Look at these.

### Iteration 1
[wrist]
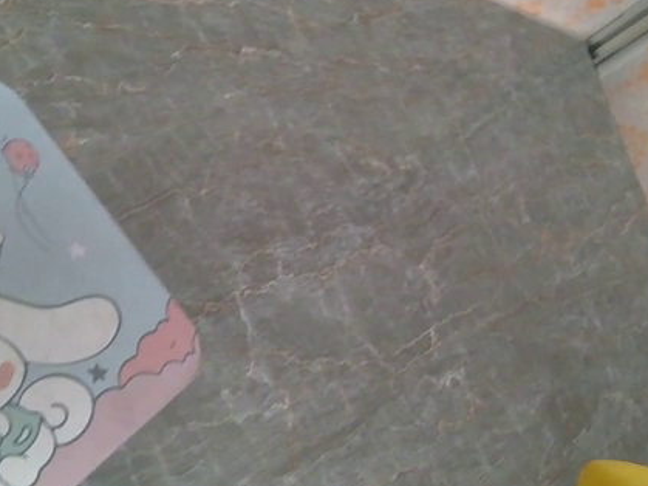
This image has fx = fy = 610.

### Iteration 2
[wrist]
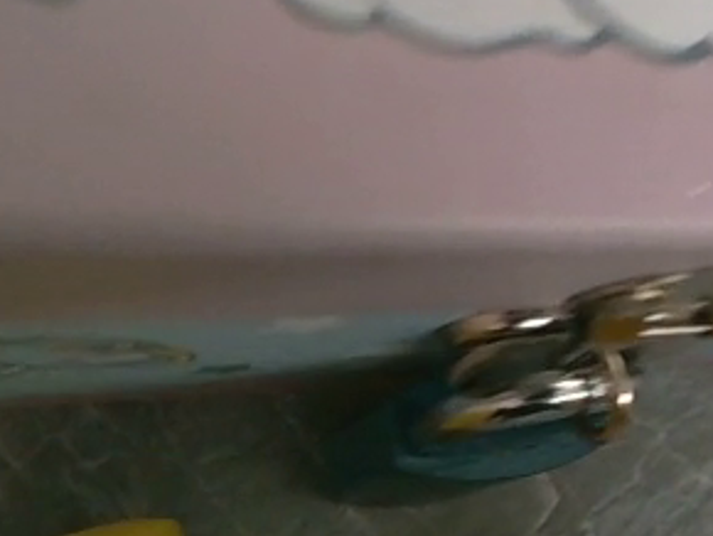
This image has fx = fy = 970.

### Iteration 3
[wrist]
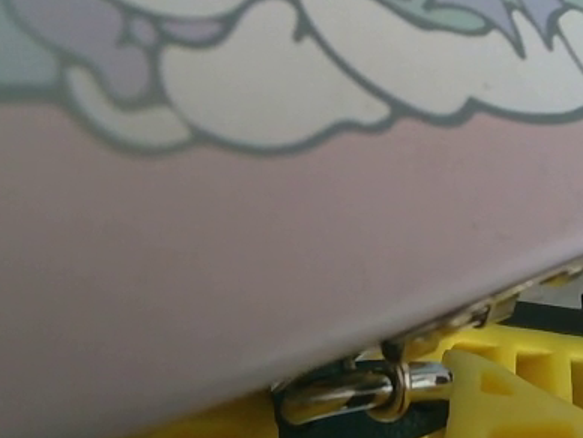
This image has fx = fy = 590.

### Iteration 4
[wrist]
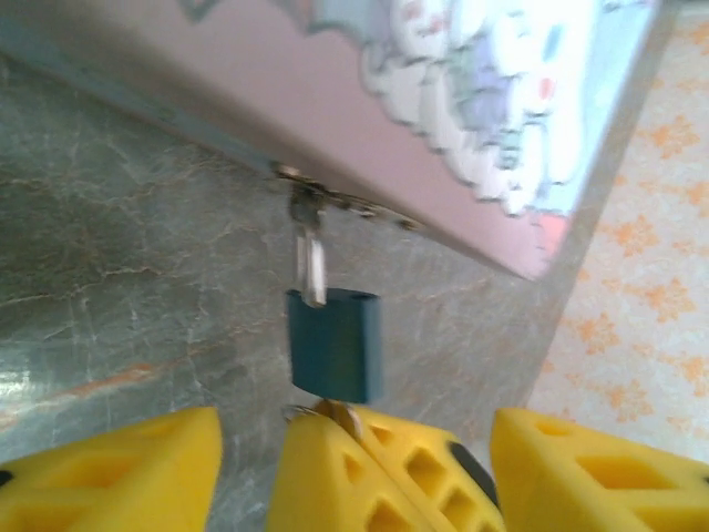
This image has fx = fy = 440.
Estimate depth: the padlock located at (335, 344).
The camera is 9.5 cm from the padlock located at (335, 344).
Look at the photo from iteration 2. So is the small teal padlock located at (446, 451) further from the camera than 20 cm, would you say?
No.
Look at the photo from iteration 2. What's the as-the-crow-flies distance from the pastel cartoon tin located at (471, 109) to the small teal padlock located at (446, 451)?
It comes to 4.8 cm.
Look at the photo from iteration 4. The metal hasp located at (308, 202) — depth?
Somewhere near 8.9 cm.
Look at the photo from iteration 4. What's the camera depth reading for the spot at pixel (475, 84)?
Roughly 7.3 cm.
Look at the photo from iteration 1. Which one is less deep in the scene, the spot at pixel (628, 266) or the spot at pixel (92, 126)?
the spot at pixel (92, 126)
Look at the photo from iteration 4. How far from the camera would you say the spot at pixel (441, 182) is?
Approximately 7.6 cm.
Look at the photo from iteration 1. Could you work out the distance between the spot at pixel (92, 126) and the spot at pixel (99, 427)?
They're about 17.9 cm apart.
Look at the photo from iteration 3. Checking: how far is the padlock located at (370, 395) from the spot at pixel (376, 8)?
roughly 4.8 cm
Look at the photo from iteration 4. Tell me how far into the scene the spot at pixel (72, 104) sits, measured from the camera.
Roughly 9.4 cm.
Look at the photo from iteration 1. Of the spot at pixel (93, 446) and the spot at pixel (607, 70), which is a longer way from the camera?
The spot at pixel (607, 70), I'd say.
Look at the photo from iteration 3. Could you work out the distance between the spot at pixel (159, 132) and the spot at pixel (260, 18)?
1.3 cm
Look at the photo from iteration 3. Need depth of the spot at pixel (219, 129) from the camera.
Looks like 4.5 cm.
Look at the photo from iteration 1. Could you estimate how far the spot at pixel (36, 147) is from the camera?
Its depth is about 20.0 cm.
